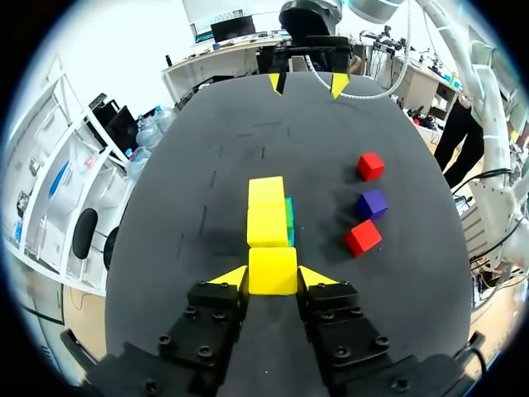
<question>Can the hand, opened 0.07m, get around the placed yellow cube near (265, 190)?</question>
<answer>yes</answer>
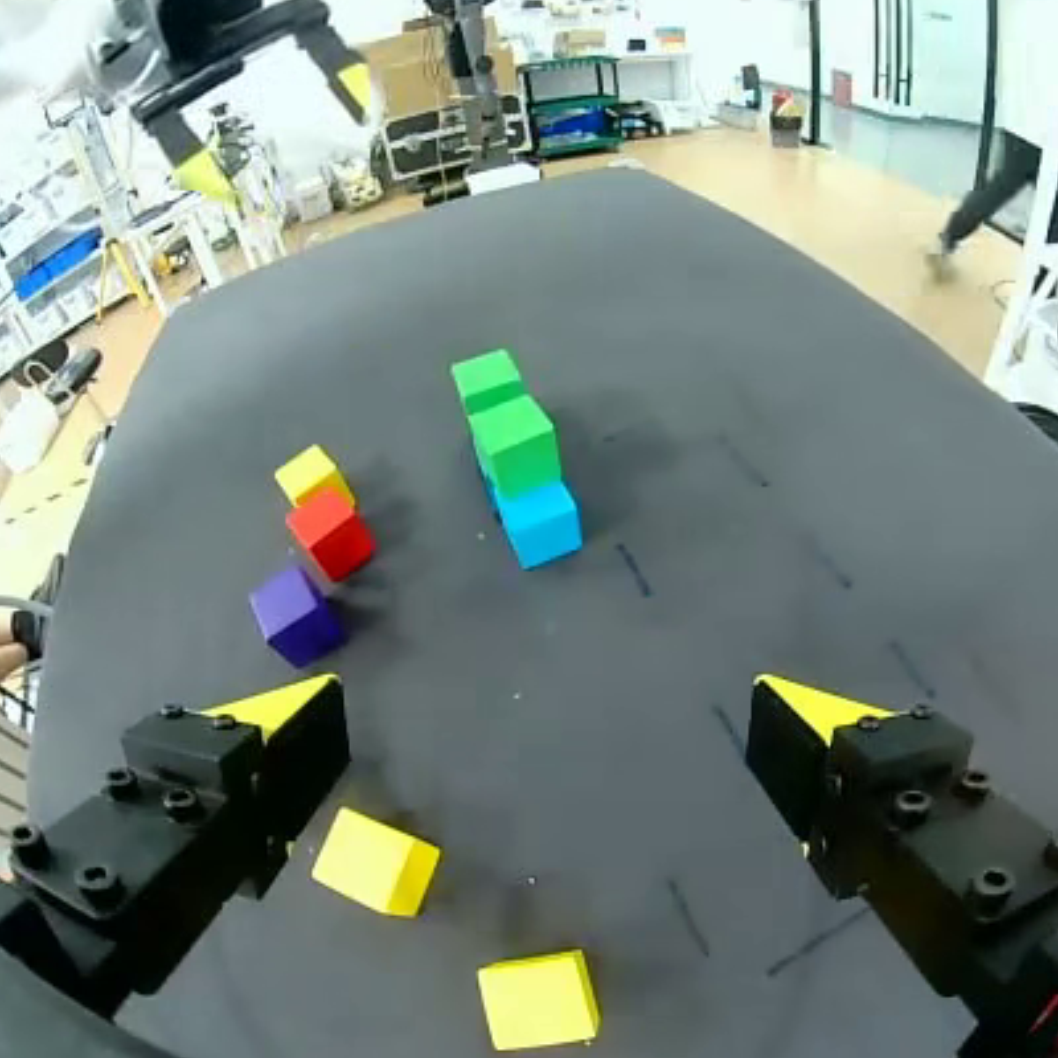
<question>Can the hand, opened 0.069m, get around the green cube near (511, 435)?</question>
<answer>yes</answer>
